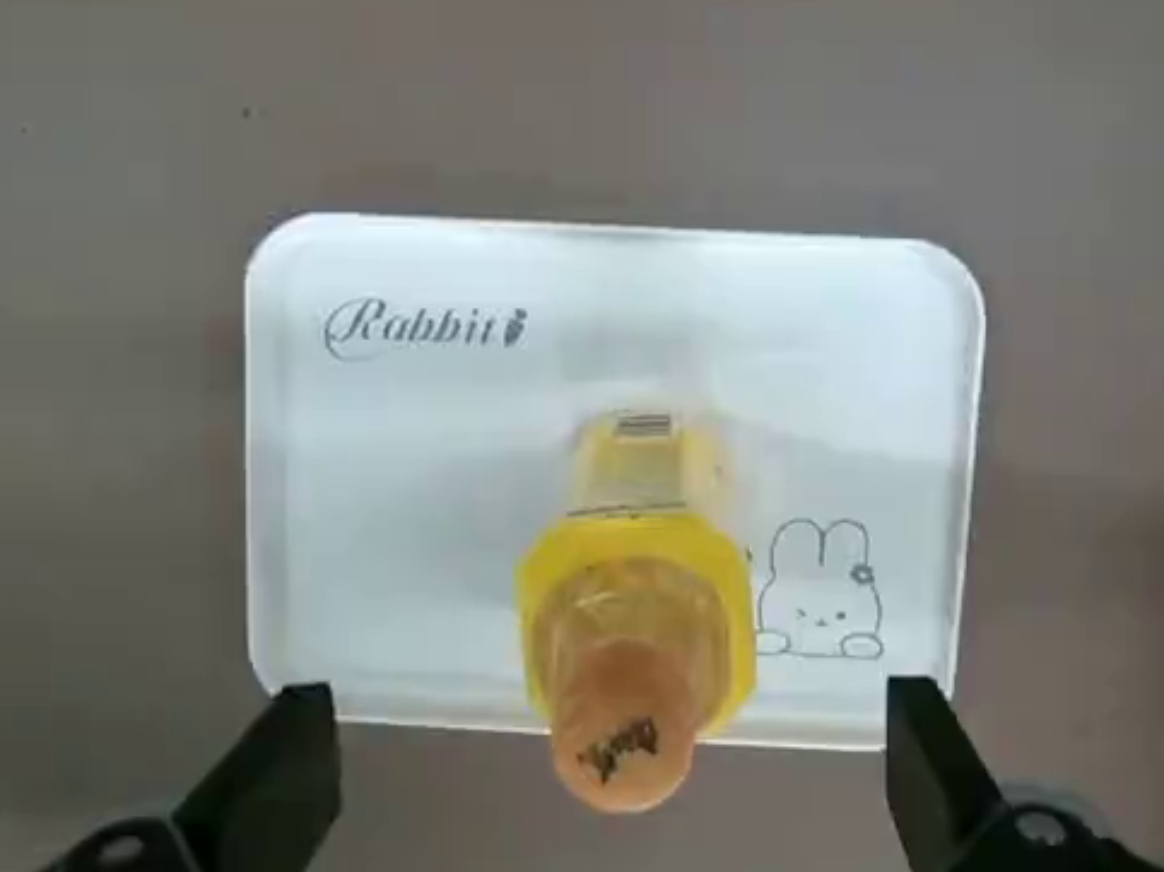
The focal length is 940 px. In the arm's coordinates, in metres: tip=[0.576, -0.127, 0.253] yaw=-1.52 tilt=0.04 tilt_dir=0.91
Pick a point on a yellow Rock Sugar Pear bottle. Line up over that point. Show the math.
Yellow Rock Sugar Pear bottle: pixel (625, 608)
Going straight down, the gripper lands at: (643, 563)
Offset right in the image ≈ -0.003 m
Offset up in the image ≈ -0.008 m
Image right, in the arm's axes = (cos(yaw), sin(yaw)) = (cos(-1.52), sin(-1.52)) = (0.051, -0.999)
Image up, in the arm's axes = (-sin(yaw), cos(yaw)) = (0.999, 0.051)
Move = offset right × image right + offset up × image up = -0.003 × (0.051, -0.999) + (-0.008) × (0.999, 0.051) = (-0.008, 0.003) m
Target = tip + move = (0.576, -0.127) + (-0.008, 0.003) = (0.568, -0.124) m
Distance to move = √((-0.008)² + 0.003²) = 0.009 m
Lined up already (within 0.02 m)? 0.009 < 0.02, so yes
